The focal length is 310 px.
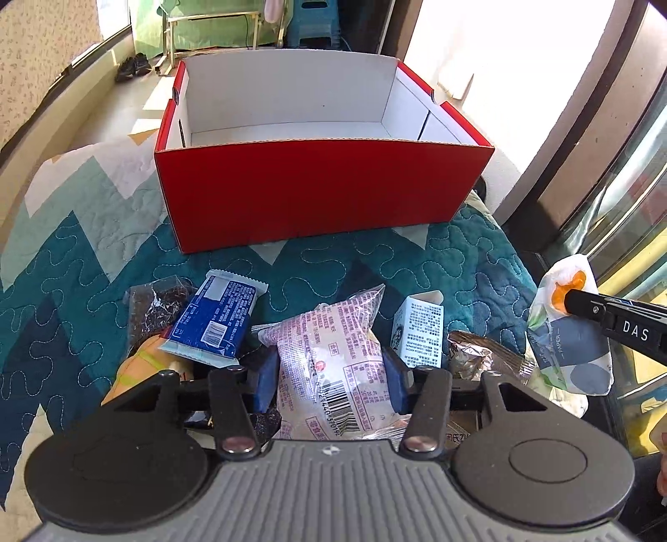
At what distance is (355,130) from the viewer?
1.287ft

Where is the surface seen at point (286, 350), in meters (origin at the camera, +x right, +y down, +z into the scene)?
(-0.019, 0.031, 0.131)

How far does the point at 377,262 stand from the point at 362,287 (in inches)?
1.26

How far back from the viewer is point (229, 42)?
1.433 metres

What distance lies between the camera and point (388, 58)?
325 millimetres

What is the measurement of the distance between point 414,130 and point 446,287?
0.200 m

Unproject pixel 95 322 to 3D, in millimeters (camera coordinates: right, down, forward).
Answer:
(-190, 36, 199)

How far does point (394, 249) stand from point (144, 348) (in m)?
0.227

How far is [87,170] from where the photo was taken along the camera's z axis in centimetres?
28.6

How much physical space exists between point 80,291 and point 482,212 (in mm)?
439

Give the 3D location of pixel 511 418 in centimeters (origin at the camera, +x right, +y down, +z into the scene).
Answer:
(4.5, 3.5, 6.2)

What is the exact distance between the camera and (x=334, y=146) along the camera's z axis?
194 mm

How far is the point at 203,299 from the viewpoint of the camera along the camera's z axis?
0.201 m

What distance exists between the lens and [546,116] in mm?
494

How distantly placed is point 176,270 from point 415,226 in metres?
0.233

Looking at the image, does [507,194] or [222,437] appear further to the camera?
[507,194]

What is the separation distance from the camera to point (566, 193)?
55.3 cm

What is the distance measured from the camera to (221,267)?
0.817 feet

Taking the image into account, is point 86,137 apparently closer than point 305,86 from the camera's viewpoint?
No

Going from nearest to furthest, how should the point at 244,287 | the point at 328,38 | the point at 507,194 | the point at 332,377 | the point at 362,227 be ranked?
the point at 332,377
the point at 244,287
the point at 362,227
the point at 507,194
the point at 328,38

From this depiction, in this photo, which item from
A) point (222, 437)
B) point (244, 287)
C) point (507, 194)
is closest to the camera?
point (222, 437)

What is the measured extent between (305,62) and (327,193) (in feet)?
0.685

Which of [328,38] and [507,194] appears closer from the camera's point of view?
[507,194]
